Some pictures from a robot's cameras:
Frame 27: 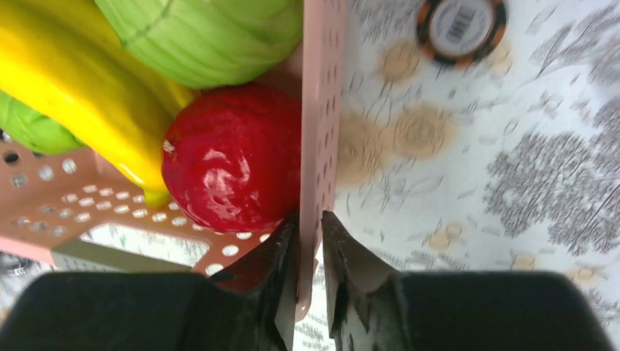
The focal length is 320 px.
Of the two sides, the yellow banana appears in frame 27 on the left.
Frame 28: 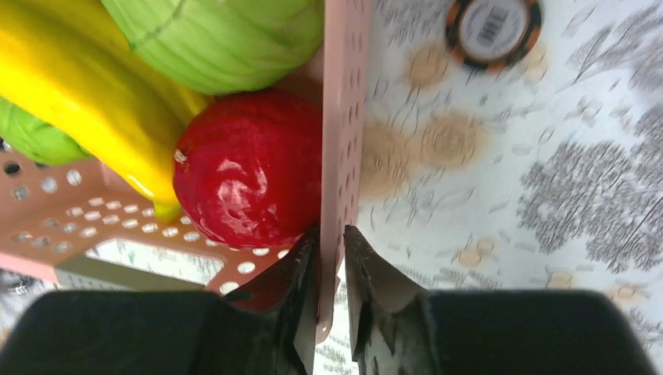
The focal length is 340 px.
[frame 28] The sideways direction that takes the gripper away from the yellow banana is right.
